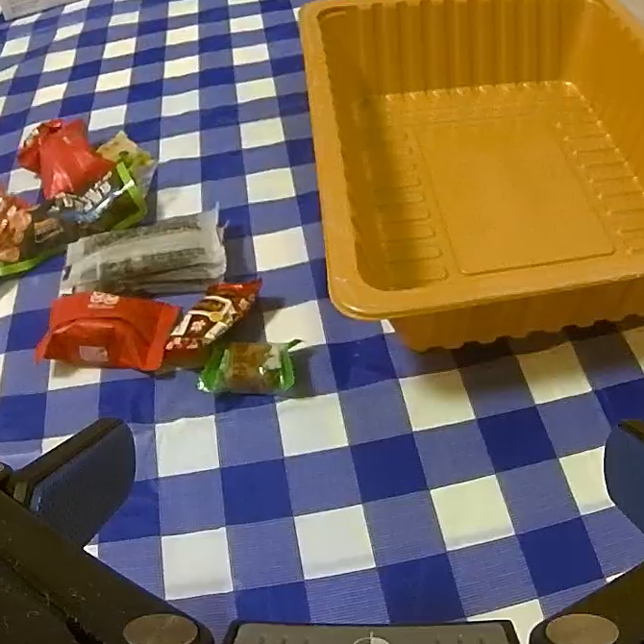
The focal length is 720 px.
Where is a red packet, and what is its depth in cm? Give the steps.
Position in the image: (112, 332)
Edge pixels: (103, 366), (111, 295)
Apparent span = sqrt((111 - 103)^2 + (366 - 295)^2) = 71 px
Real span: about 3.4 cm
Depth = focal length * real span / apparent span = 720 * 3.4 / 71 = 34.5 cm
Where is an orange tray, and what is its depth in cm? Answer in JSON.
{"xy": [524, 166], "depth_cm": 42.3}
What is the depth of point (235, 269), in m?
0.374
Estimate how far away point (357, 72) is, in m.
0.472
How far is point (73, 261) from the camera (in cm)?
36.0
